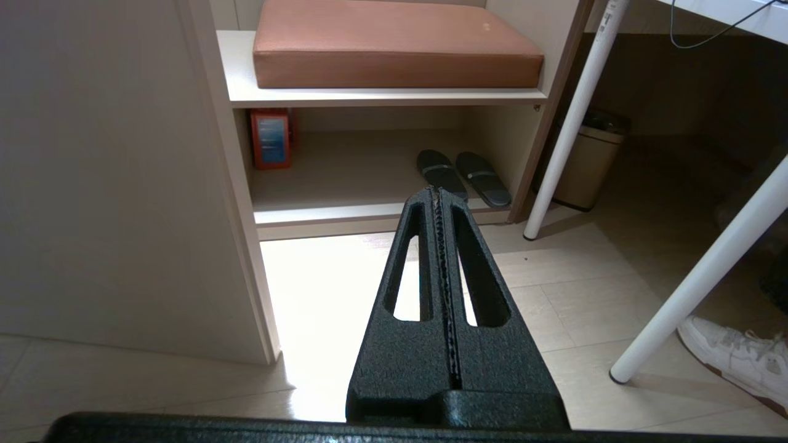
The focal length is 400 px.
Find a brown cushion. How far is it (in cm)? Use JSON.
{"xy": [332, 43], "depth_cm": 90.0}
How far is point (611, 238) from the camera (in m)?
1.247
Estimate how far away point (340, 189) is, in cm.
125.0
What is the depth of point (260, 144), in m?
1.237
